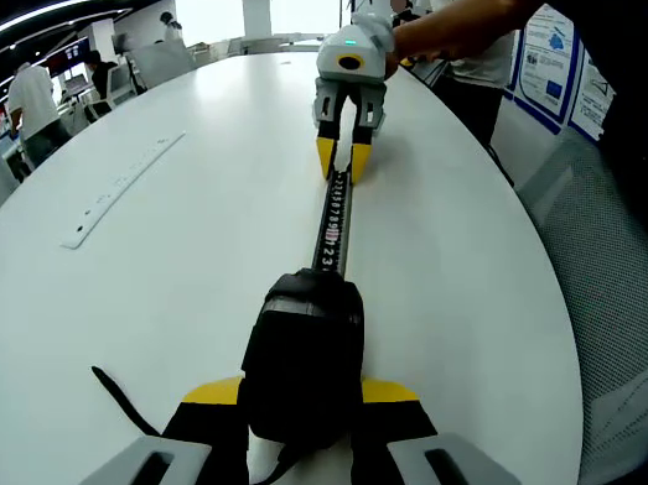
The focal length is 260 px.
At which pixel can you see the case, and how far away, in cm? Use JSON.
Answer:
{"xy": [302, 359], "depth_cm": 8.2}

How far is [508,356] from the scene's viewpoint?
159mm

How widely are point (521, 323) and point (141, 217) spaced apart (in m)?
0.409

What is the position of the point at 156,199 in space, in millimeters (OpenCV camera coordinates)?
(-205, -55, 274)

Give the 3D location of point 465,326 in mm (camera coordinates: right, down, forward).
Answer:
(113, 65, 180)

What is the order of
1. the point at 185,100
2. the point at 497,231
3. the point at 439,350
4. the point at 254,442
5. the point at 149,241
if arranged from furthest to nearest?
the point at 185,100 → the point at 497,231 → the point at 149,241 → the point at 439,350 → the point at 254,442

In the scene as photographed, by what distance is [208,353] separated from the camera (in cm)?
15.9

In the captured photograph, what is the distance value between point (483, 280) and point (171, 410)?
0.275m

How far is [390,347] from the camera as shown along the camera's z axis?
169mm

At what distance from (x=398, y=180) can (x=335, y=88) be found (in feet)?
0.454

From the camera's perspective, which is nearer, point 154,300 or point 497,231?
point 154,300

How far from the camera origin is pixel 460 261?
8.87 inches

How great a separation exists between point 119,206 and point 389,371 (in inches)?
14.12

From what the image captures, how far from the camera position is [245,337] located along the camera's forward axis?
0.556ft

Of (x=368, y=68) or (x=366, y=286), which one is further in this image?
(x=368, y=68)

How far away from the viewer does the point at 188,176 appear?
1.007ft

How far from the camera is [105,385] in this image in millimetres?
120

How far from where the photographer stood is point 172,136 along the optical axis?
40.8 cm
